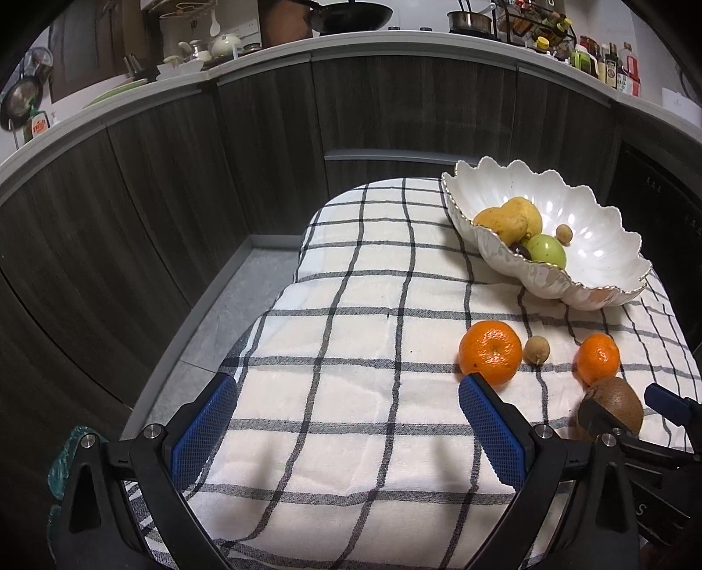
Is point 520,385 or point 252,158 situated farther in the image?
point 252,158

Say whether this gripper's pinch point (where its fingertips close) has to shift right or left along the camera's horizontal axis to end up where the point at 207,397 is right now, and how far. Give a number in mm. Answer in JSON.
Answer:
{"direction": "left", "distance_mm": 49}

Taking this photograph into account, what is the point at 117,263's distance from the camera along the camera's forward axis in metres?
0.500

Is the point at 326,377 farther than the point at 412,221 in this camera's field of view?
No

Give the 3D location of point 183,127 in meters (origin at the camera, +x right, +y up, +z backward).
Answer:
(-0.515, 0.531, -0.602)

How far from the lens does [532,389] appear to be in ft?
0.537

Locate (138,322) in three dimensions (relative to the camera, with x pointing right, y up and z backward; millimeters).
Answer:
(-588, -69, -591)

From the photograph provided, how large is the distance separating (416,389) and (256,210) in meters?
1.019

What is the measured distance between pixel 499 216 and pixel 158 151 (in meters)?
0.830

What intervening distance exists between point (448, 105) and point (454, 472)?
2.693 ft

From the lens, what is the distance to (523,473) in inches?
2.01

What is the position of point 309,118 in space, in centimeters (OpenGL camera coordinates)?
(-11.8, 55.6, -70.0)

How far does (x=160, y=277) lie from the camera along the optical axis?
0.664 meters

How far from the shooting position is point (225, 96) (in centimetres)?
65.8

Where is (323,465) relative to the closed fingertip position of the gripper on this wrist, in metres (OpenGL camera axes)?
(-0.015, -0.070, -0.014)

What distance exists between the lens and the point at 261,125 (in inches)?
28.95

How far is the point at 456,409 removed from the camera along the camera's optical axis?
0.163 meters

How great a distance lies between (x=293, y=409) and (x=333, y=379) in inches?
1.44

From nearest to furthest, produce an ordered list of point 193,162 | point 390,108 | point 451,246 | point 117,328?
point 451,246
point 117,328
point 390,108
point 193,162

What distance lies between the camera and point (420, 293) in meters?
0.243

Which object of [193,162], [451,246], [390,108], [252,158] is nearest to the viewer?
[451,246]

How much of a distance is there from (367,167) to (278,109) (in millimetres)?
353

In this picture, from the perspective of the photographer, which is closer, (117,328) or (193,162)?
(117,328)

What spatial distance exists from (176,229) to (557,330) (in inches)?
36.17

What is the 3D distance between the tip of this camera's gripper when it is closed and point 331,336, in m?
0.087

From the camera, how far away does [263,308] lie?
924mm

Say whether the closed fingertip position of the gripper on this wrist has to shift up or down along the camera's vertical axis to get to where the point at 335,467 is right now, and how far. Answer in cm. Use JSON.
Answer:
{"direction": "down", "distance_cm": 7.1}
